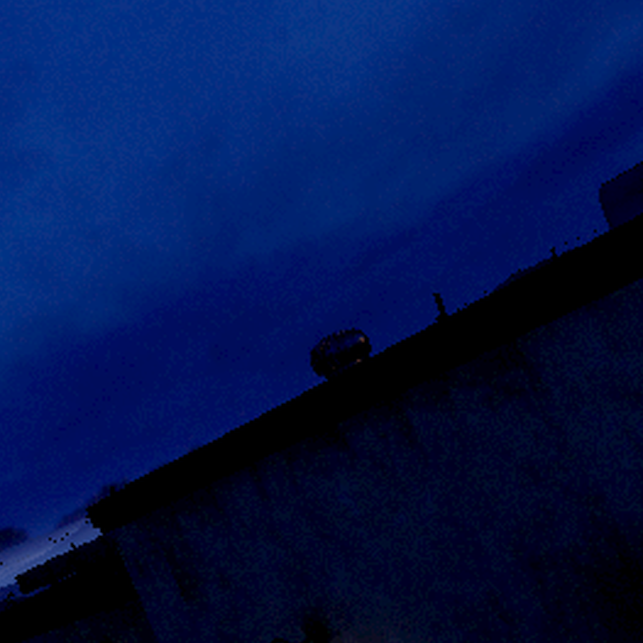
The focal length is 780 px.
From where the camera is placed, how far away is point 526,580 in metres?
4.49

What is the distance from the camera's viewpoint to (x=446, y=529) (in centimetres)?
470

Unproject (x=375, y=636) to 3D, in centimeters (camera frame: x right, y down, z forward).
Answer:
(31, 201, 507)

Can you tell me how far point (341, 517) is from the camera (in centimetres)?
507

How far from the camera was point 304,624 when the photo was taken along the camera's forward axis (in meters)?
5.37

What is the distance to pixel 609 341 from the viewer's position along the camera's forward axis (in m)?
4.08

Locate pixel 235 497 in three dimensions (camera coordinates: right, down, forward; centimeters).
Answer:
(-63, 126, 552)

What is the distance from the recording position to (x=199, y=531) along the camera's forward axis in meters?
5.77

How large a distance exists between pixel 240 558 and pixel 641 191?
402cm

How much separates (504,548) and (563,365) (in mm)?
1103

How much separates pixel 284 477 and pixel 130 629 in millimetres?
4786

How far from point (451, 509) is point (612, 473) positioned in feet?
3.01

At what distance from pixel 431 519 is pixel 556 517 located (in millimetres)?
715

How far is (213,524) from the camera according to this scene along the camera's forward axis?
18.6 feet

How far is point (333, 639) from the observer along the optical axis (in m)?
5.25

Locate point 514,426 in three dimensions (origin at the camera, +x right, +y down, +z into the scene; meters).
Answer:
(1.00, 0.57, 4.39)

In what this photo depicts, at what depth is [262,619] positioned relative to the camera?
5561 mm

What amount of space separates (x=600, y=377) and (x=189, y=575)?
11.1 ft
